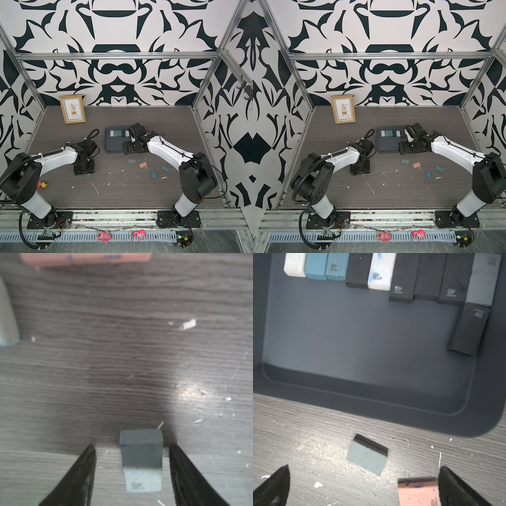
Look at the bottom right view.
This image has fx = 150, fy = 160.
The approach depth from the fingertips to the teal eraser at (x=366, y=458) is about six centimetres.
